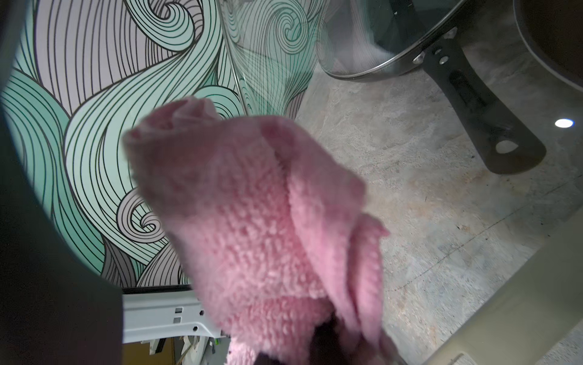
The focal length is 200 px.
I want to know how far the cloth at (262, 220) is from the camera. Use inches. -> 2.3 inches
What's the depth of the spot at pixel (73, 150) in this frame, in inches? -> 16.0 inches
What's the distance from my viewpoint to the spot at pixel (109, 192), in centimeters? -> 45.9 centimeters
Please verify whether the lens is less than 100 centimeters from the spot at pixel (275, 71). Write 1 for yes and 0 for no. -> 1
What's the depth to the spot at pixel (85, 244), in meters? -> 0.471 meters
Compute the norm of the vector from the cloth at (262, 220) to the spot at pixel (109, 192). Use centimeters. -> 57.4 centimeters
